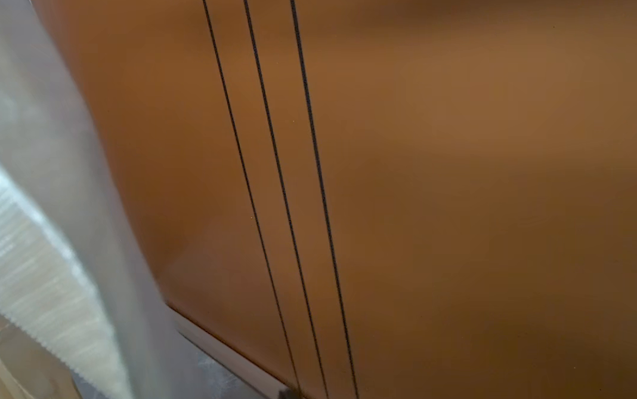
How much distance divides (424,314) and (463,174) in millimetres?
103

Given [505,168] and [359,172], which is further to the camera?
[359,172]

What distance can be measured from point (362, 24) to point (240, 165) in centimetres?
14.8

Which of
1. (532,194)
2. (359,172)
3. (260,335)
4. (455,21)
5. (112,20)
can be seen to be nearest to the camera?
(455,21)

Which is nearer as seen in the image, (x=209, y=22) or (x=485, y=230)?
(x=485, y=230)

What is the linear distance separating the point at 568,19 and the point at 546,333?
149mm

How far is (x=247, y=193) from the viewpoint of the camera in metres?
0.337

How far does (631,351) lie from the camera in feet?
0.766

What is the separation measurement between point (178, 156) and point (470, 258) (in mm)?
254

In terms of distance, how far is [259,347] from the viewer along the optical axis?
0.458m

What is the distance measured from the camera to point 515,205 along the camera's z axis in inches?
8.87

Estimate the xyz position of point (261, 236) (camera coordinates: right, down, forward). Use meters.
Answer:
(-0.053, 0.030, 0.357)

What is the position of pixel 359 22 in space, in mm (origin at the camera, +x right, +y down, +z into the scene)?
(18, -85, 217)

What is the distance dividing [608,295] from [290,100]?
18.0cm

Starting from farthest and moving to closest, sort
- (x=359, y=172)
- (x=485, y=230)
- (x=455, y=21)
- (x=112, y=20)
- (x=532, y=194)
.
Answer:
(x=112, y=20)
(x=359, y=172)
(x=485, y=230)
(x=532, y=194)
(x=455, y=21)

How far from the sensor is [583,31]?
0.179 m

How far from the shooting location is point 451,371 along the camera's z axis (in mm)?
305

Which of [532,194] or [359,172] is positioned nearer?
[532,194]

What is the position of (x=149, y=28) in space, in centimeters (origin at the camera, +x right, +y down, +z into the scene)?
(-14.1, -13.4, 30.8)

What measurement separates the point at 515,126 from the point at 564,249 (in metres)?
0.060

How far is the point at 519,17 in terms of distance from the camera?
0.608ft

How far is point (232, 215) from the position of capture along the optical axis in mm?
365

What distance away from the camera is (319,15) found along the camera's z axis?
22.7 cm
